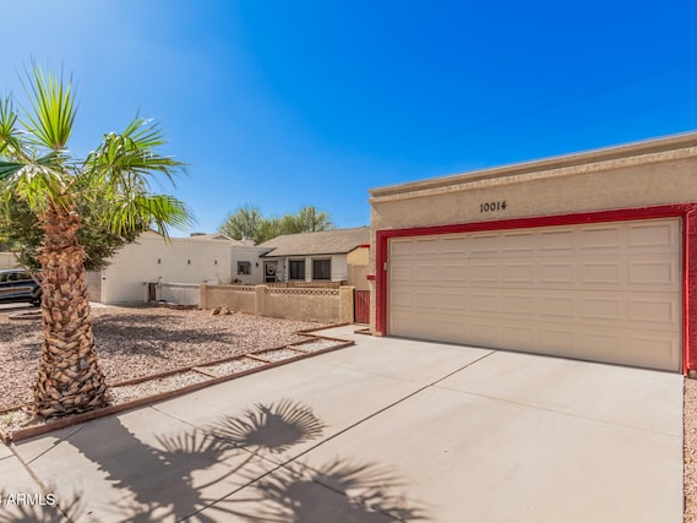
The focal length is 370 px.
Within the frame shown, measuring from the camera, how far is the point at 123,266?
19721mm

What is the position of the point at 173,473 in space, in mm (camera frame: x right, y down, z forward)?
(-1489, 1809, 3228)

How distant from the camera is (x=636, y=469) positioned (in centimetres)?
308

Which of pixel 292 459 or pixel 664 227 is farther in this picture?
pixel 664 227

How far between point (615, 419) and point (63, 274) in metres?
6.41

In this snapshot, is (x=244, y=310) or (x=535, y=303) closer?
(x=535, y=303)

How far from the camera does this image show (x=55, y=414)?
14.2 ft

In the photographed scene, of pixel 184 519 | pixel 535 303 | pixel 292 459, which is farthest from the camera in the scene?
pixel 535 303

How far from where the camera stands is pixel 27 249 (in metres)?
11.7

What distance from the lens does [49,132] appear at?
13.7ft

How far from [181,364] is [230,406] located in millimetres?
2660

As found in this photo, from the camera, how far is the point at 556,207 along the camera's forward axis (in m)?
6.75

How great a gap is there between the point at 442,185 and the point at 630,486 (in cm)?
639

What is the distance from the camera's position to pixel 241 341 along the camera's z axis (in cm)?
914

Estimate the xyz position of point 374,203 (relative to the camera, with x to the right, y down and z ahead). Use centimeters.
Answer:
(66, -145, 937)

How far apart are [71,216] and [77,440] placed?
2.43 m

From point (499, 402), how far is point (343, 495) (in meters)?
2.68

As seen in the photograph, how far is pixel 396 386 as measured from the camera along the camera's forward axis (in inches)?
213

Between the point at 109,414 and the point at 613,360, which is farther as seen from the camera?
the point at 613,360

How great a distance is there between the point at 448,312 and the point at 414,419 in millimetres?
4280

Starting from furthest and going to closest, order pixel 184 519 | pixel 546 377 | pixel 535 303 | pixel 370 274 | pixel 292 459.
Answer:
pixel 370 274 > pixel 535 303 > pixel 546 377 > pixel 292 459 > pixel 184 519

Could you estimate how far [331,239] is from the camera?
85.2 feet

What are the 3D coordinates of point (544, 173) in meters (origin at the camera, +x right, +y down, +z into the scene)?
(3.67, -1.65, 6.84)
